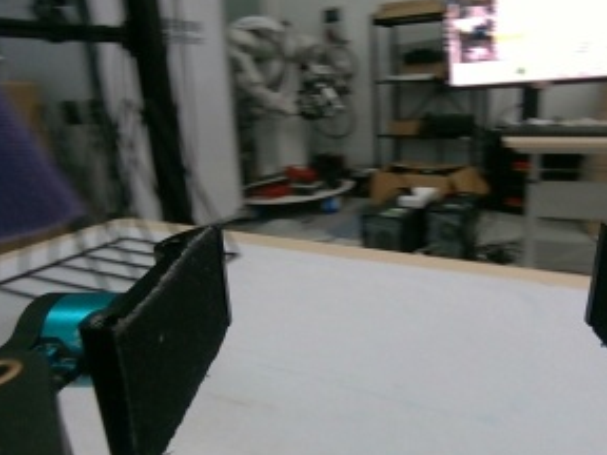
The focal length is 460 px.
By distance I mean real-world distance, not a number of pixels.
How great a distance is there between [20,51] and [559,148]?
2.36 meters

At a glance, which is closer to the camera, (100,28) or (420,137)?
(100,28)

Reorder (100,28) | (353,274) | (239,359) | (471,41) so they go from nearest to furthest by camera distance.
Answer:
(239,359)
(353,274)
(100,28)
(471,41)

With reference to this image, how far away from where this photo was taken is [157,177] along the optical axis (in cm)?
153.0

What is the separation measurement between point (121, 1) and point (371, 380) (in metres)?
1.39

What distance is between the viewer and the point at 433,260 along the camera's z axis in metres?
0.52

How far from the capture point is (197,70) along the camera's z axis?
236.2 centimetres

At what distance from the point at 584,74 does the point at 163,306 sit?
5.794ft

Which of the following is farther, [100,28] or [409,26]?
[409,26]

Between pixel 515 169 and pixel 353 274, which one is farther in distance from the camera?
pixel 515 169

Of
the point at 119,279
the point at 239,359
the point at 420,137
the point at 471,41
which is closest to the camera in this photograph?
the point at 239,359

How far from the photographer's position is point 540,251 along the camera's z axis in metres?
2.16

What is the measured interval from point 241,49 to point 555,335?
2828 millimetres

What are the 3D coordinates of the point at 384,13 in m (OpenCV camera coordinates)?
(0.535, -1.406, 2.965)

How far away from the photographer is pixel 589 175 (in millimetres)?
2226

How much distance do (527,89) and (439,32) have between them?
1678mm

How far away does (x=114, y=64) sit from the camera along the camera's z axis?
5.715 ft

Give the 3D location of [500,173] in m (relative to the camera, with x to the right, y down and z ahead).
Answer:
(1.218, -0.333, 2.708)

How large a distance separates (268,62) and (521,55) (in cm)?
188.8

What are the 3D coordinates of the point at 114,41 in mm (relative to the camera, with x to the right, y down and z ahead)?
(-523, -523, 1357)

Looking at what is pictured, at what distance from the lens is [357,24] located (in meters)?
3.42

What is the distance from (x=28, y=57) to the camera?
2.27m

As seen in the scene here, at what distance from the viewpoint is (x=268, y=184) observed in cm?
306.7
